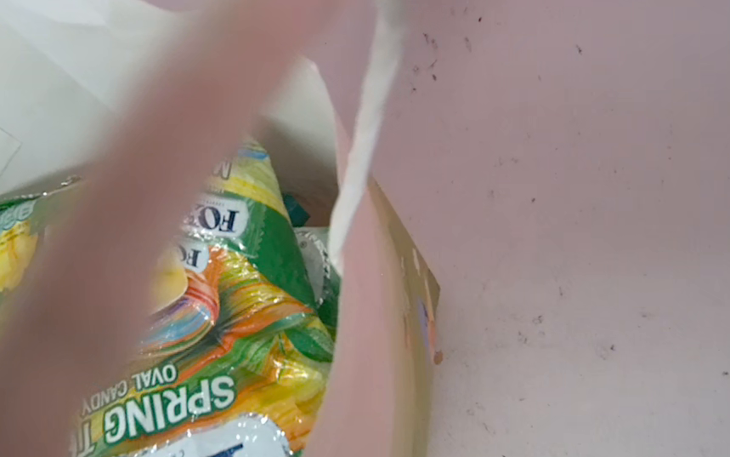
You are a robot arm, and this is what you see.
measured depth of the point at (103, 51) (m): 0.18
the point at (640, 38) range from camera (m): 0.44
the point at (726, 64) range from camera (m): 0.42
depth reading for the point at (528, 244) (m): 0.39
the point at (72, 95) distance from viewpoint (m): 0.20
